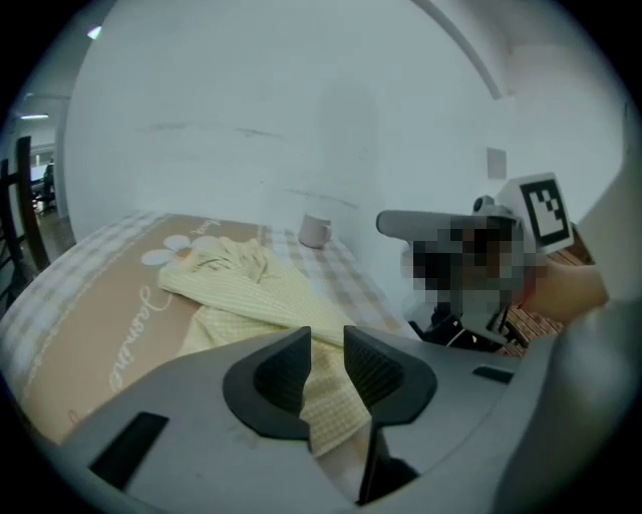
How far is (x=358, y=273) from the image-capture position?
0.39m

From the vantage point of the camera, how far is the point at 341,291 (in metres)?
0.30

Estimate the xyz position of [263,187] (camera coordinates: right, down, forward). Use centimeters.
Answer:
(-19.0, -21.6, 43.7)

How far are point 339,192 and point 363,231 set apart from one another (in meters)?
0.20

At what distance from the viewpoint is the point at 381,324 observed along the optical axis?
24.7 cm

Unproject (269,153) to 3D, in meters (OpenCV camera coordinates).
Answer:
(-0.163, -0.310, 0.392)

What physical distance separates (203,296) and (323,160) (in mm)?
488

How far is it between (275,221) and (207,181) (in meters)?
0.26

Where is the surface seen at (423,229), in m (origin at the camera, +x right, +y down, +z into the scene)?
(0.089, -0.023, 0.118)

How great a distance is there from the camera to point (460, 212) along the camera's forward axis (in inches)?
30.13

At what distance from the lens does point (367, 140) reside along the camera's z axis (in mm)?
444

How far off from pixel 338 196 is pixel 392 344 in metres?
0.52

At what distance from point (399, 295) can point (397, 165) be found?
31.57 inches

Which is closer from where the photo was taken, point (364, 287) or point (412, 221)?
point (412, 221)

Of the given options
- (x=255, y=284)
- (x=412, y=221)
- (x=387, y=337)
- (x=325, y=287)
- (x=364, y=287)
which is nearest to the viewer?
(x=387, y=337)

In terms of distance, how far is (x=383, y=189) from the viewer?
0.55 meters

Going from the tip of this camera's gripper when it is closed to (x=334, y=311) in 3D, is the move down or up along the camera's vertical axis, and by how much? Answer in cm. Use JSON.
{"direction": "down", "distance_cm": 4.2}

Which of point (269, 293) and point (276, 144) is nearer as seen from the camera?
point (269, 293)

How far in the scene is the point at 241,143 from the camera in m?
0.35

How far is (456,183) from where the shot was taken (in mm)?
645

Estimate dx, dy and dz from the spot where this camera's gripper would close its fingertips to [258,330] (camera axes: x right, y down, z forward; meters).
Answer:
(-0.088, 0.040, 0.058)

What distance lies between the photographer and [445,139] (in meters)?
0.50

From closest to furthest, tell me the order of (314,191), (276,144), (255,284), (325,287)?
(255,284)
(325,287)
(276,144)
(314,191)

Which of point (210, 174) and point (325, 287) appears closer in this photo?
point (325, 287)

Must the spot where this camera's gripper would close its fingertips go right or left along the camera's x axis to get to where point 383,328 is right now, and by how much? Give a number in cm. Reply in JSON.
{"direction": "right", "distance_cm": 9.7}

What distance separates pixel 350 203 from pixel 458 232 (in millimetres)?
480

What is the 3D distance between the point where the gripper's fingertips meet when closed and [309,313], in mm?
124
